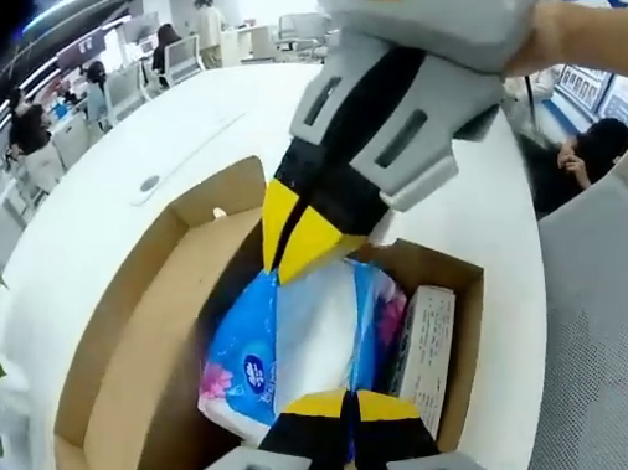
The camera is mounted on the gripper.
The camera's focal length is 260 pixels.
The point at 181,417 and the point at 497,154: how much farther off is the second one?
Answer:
0.275 meters
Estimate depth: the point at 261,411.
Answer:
0.111 meters
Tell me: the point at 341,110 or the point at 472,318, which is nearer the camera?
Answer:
the point at 341,110
